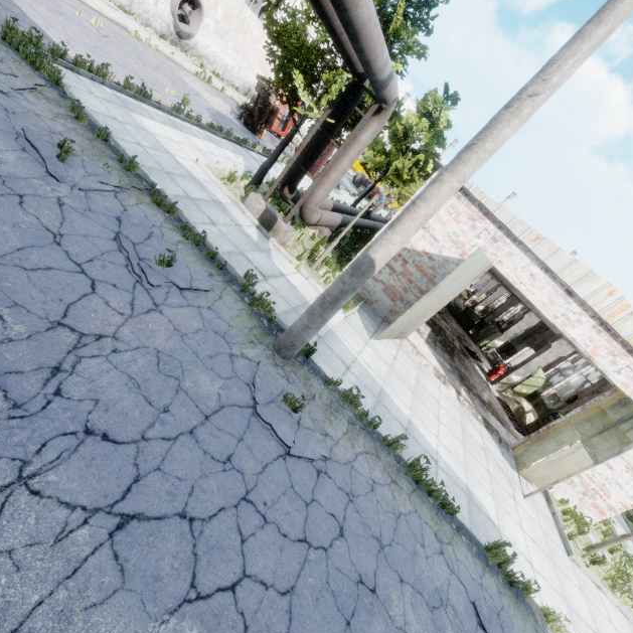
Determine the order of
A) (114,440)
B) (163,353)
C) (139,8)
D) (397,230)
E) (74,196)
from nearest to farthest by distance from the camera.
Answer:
(114,440), (163,353), (397,230), (74,196), (139,8)

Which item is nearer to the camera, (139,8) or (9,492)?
(9,492)

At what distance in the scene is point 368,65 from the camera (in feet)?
21.9

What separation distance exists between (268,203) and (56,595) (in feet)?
32.6

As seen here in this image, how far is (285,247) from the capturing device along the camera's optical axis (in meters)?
10.6

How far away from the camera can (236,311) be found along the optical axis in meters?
6.35

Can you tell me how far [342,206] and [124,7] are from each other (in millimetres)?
18360

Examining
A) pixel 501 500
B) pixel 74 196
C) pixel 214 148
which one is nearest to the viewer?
pixel 74 196

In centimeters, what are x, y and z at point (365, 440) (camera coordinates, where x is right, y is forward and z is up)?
(97, 629, -242)

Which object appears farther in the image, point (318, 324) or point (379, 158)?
point (379, 158)

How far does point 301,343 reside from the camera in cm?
611

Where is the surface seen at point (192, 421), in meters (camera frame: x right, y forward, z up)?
(-1.57, 4.10, -1.33)

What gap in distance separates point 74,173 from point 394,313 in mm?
9995

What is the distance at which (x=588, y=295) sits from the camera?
31.7 ft

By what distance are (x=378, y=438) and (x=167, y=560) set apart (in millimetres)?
4538

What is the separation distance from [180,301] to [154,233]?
1691mm

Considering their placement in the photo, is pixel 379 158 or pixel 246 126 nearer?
pixel 246 126

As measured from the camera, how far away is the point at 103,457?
3.19 meters

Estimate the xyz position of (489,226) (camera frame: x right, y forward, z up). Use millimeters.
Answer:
(5605, 10406, 2902)

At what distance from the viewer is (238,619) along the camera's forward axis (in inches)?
119

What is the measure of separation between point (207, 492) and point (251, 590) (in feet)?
3.39

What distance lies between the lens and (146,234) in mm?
6003

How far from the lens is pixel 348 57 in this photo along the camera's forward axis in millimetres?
7663
